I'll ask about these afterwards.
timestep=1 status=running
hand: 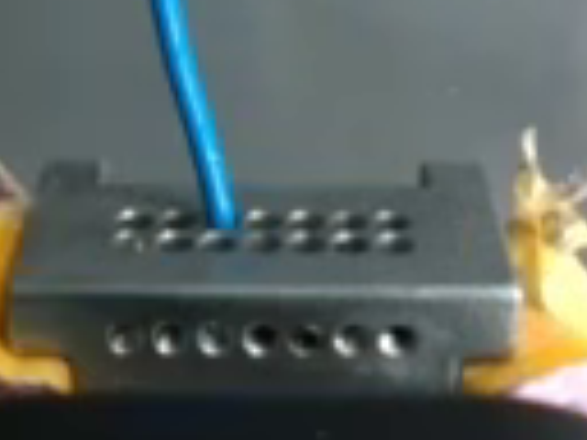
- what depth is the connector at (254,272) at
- 119 mm.
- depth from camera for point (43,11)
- 242 mm.
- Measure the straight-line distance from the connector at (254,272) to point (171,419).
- 34 mm.
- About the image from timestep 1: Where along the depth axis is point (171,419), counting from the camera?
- 87 mm.
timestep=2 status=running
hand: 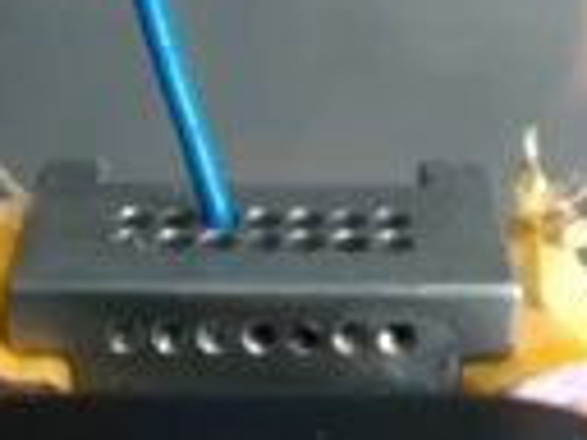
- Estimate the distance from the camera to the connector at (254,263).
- 121 mm.
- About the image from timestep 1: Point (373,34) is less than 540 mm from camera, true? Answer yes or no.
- Yes.
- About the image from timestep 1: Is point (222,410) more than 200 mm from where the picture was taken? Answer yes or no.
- No.
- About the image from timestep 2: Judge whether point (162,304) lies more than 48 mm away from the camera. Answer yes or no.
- Yes.
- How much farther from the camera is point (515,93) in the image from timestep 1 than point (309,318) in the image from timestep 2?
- 108 mm.
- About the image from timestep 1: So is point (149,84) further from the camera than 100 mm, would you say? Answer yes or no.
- Yes.
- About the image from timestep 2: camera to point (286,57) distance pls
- 235 mm.
